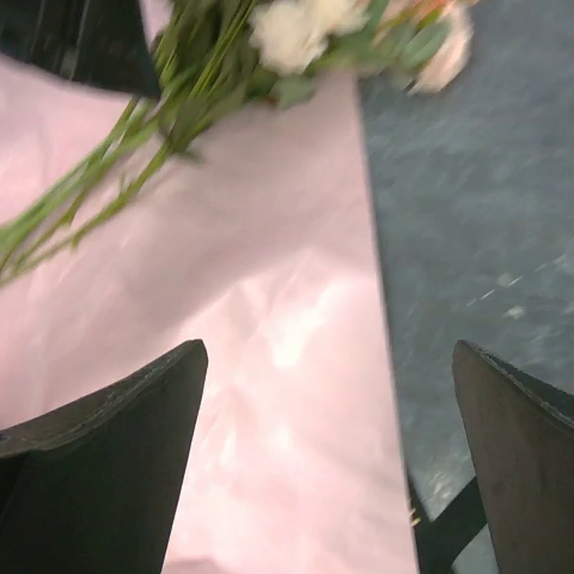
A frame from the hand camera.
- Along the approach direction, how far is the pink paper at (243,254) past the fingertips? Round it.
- around 17cm
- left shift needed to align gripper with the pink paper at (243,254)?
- yes
